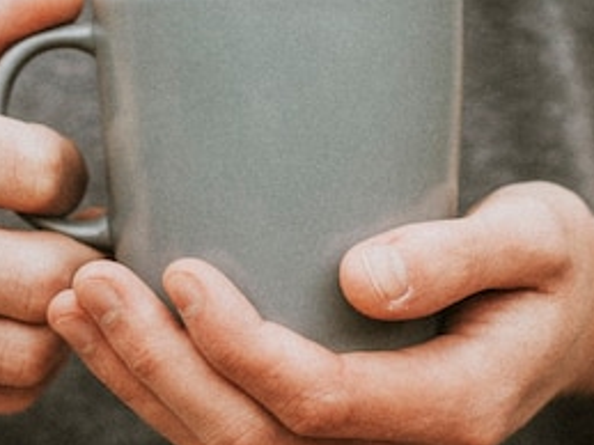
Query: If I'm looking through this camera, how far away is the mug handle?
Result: 54.1 centimetres
